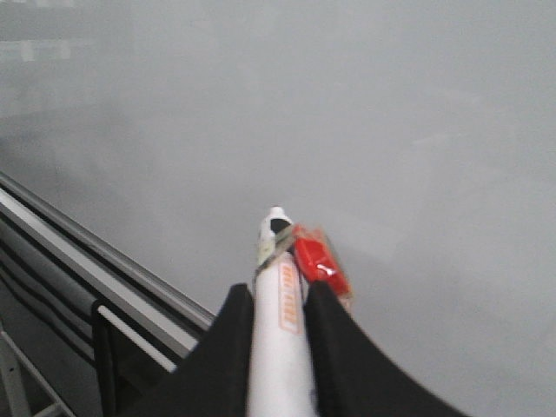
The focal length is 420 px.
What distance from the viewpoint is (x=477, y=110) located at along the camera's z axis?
0.653 feet

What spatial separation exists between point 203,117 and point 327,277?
215 millimetres

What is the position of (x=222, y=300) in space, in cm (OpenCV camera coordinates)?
(-4.9, 8.4, 35.7)

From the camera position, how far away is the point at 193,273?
1.229ft

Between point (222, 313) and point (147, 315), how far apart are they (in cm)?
38.3

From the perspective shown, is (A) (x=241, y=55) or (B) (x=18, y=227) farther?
(B) (x=18, y=227)

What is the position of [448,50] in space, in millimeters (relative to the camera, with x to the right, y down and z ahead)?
(78, -69, 200)

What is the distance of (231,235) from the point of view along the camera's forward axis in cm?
32.9

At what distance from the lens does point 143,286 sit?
0.43 meters

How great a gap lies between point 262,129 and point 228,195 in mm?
64

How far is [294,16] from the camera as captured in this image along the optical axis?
0.24 metres

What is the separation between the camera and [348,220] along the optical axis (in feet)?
0.85

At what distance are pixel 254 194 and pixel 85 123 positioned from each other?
0.22 metres

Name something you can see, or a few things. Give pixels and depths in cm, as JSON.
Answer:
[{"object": "white marker", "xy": [280, 304], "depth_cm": 10.8}]

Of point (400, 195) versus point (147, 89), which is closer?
point (400, 195)

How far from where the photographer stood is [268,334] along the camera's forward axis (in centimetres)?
9.7

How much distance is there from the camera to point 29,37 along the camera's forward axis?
0.45 metres

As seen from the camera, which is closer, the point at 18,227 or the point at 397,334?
the point at 397,334
